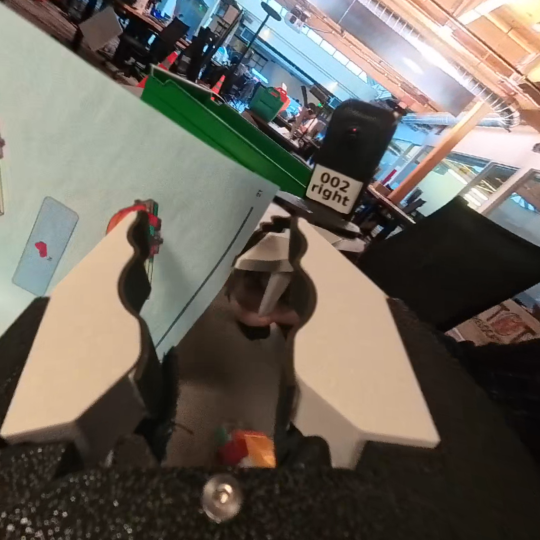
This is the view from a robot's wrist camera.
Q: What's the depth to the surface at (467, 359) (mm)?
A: 397
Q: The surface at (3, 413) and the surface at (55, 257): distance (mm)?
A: 115
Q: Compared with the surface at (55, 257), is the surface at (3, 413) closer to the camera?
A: Yep.
